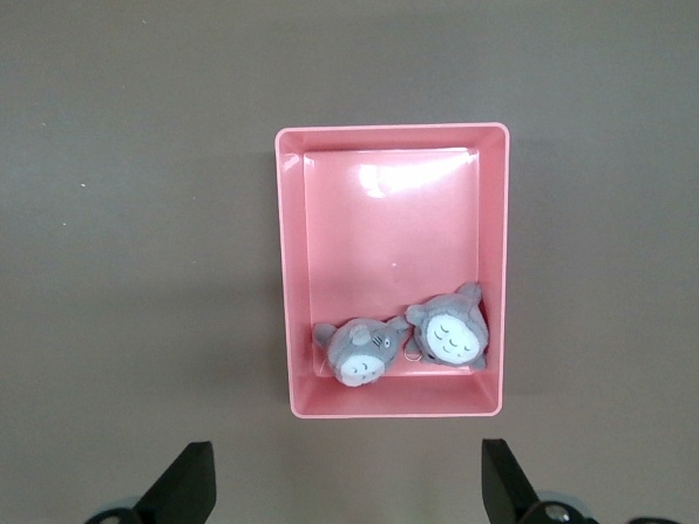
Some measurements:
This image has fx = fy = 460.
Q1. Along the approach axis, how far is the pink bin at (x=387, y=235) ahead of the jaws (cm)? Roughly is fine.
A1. about 43 centimetres

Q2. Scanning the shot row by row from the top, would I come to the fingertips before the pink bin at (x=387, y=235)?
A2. no

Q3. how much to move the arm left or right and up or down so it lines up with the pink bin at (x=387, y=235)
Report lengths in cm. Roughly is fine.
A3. 3 centimetres to the right, 7 centimetres up

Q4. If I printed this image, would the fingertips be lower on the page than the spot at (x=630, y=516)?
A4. no

